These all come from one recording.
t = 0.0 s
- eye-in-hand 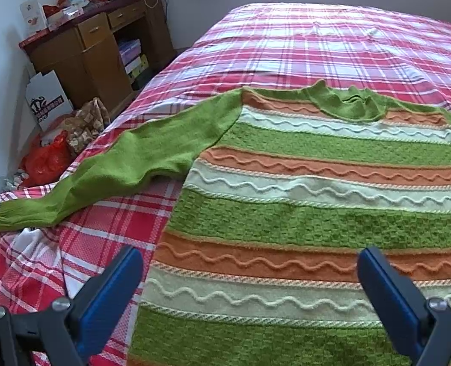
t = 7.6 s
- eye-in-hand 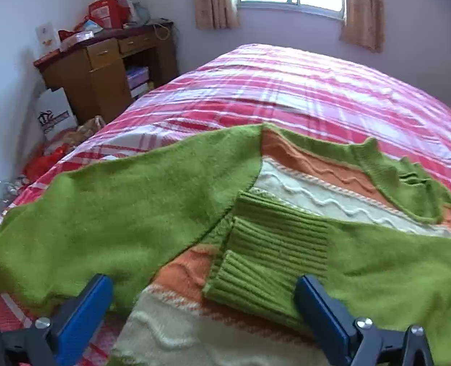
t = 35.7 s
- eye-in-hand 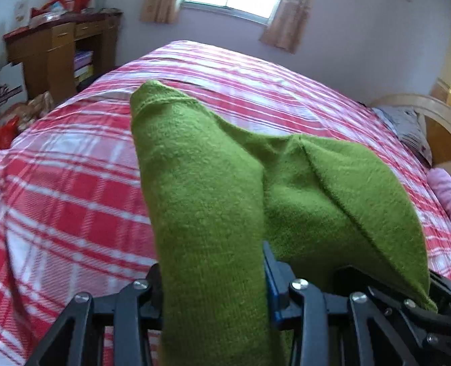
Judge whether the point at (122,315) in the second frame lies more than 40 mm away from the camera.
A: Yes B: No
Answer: A
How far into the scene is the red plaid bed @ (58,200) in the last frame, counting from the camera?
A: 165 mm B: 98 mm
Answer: A
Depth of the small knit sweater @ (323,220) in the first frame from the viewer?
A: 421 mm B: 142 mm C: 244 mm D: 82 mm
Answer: C
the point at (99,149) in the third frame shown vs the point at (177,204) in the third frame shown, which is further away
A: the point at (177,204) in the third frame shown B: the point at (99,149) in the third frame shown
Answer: B
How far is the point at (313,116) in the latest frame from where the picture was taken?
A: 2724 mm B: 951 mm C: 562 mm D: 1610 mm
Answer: C
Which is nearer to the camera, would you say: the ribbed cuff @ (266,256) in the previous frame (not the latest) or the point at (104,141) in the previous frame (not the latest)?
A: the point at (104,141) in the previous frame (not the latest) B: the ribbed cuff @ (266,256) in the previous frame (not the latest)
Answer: B
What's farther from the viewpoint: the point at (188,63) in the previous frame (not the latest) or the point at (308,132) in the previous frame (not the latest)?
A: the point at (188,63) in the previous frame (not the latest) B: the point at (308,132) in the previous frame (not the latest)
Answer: A
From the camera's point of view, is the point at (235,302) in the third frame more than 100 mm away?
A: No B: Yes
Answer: A
